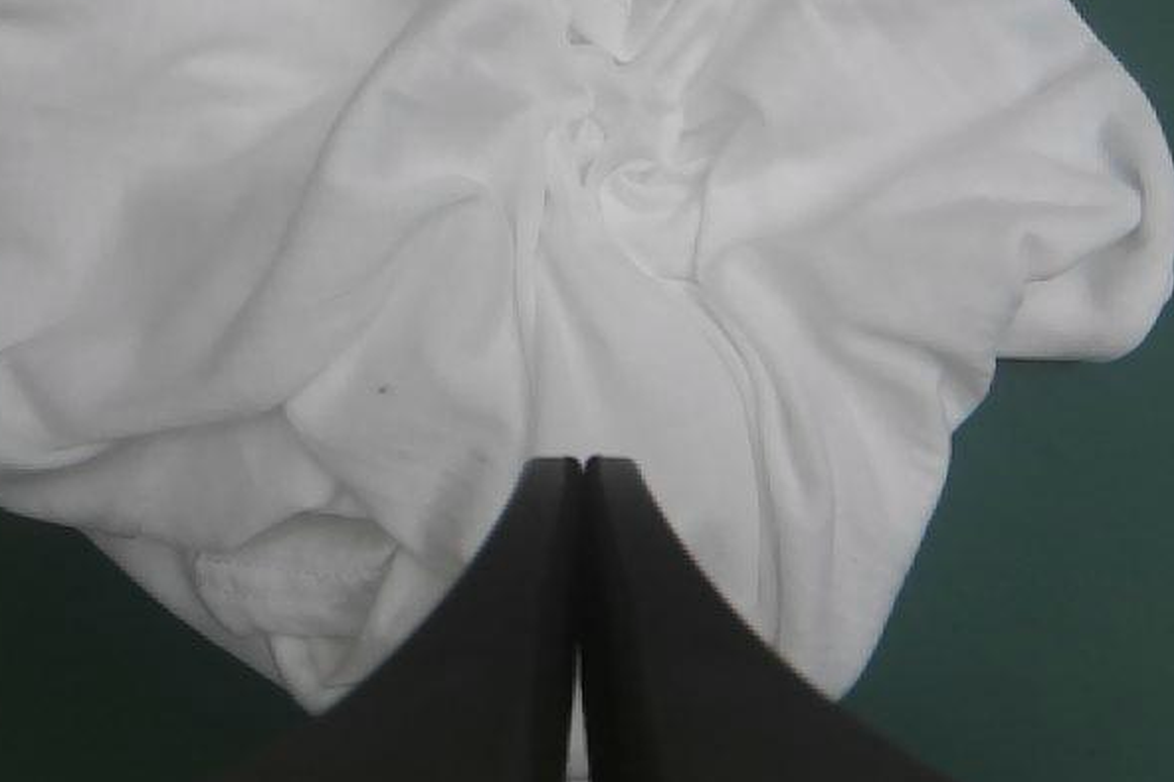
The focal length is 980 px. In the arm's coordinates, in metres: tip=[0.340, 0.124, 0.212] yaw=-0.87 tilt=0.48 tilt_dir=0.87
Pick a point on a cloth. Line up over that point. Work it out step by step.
Cloth: at (618, 222)
Where the gripper would land: (616, 453)
Error right in the image ≈ 0.000 m
Error up in the image ≈ 0.057 m
Image right, in the arm's axes = (cos(yaw), sin(yaw)) = (cos(-0.87), sin(-0.87)) = (0.645, -0.764)
Image up, in the arm's axes = (-sin(yaw), cos(yaw)) = (0.764, 0.645)
Move = error right × image right + error up × image up = 0.000 × (0.645, -0.764) + 0.057 × (0.764, 0.645) = (0.044, 0.037) m
Goal = tip + move = (0.340, 0.124) + (0.044, 0.037) = (0.384, 0.161) m
Distance to move = √(0.044² + 0.037²) = 0.057 m
Lined up before moving (within 0.02 m)? 0.057 ≥ 0.02, so no
